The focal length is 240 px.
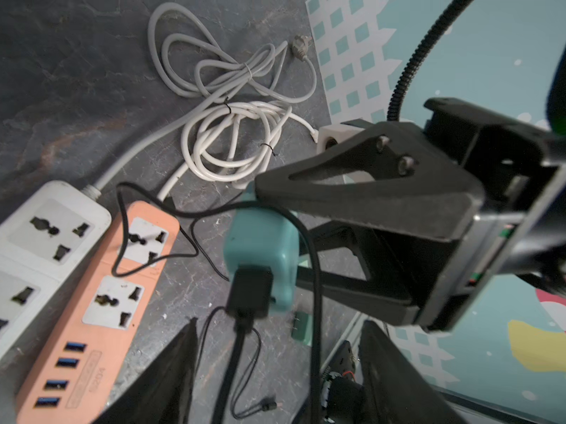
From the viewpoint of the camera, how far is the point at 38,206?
0.526 ft

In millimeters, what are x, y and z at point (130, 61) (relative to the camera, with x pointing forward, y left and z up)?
(241, 161, 149)

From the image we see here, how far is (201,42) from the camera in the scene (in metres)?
0.301

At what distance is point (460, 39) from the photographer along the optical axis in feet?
1.445

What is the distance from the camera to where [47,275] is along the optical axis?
0.528 ft

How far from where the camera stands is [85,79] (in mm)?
211

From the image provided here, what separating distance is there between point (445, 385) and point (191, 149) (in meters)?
0.784

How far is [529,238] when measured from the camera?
3.82 inches

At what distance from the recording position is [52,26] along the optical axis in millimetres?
196

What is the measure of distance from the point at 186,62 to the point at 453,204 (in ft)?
1.067

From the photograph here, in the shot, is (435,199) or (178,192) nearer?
(435,199)

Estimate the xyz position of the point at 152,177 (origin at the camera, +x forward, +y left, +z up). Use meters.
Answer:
(0.248, 0.139, 0.035)

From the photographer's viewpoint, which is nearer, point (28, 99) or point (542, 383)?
point (28, 99)

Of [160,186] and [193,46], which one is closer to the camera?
[160,186]

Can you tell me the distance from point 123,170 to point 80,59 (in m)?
0.099

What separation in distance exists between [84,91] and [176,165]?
99 millimetres

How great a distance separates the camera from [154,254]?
0.215 meters
